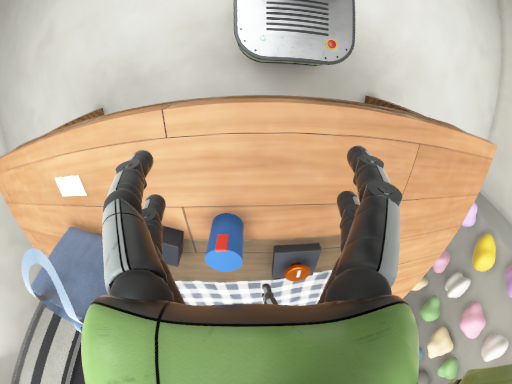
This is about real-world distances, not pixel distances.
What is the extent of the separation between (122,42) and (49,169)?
0.861m

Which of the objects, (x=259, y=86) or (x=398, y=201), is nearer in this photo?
(x=398, y=201)

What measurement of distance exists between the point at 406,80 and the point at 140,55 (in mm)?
1471

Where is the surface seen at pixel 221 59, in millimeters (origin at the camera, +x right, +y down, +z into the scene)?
(-163, -627, 801)

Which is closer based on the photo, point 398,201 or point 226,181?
point 398,201

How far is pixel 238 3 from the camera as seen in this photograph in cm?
48.2

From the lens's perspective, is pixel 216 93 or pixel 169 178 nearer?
pixel 169 178

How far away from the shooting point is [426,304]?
4.048ft

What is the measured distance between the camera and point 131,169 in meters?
0.094

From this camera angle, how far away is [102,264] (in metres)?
0.338

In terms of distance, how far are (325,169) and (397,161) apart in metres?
0.149

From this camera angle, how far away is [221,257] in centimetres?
29.9

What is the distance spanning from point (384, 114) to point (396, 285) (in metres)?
0.689

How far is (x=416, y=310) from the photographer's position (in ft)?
4.690

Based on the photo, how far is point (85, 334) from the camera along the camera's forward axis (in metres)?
0.023

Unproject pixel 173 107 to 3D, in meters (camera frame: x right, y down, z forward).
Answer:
(-0.119, -0.122, 0.256)

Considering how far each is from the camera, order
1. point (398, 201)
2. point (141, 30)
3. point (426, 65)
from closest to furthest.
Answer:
point (398, 201) < point (141, 30) < point (426, 65)

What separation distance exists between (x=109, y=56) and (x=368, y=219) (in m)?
1.293

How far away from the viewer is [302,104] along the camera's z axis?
25.6cm

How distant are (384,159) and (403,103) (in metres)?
1.003

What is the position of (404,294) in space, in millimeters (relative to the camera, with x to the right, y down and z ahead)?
(695, 480, 675)

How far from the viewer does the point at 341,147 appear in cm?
29.2

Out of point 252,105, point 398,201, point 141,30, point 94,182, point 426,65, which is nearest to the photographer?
point 398,201
